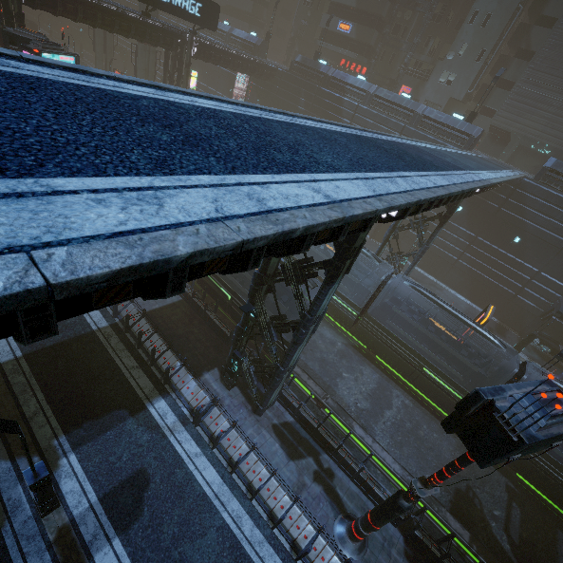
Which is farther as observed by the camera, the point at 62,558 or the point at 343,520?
the point at 343,520

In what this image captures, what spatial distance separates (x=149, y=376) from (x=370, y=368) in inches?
552

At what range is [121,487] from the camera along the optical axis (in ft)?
35.0

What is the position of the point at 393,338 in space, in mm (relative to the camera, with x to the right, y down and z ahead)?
(7151, 3617, 19267)

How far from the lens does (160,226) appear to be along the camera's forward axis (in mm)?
2195

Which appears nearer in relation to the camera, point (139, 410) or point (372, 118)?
point (139, 410)

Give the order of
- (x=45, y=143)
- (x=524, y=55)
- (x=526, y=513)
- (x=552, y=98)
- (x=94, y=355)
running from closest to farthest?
(x=45, y=143), (x=94, y=355), (x=526, y=513), (x=552, y=98), (x=524, y=55)

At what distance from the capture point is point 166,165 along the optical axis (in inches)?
118

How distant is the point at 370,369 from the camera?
2070 cm

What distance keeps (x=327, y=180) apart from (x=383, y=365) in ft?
63.7

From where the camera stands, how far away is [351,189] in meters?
4.54

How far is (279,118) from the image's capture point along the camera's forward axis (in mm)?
7443

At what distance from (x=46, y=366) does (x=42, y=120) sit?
13.8 metres

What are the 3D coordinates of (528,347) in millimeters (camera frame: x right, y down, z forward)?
(23068, 6100, 28133)

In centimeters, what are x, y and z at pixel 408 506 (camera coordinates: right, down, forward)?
(394, 696, 934)

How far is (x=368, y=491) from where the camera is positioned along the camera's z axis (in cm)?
1288

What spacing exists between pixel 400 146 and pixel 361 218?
936 centimetres

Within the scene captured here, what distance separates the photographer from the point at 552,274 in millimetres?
26979

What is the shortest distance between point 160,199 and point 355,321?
2004 cm

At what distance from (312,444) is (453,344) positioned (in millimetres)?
10831

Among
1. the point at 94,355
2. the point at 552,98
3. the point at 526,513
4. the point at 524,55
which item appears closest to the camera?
the point at 94,355

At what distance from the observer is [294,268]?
34.2 feet

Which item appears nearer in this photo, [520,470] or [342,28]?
[520,470]
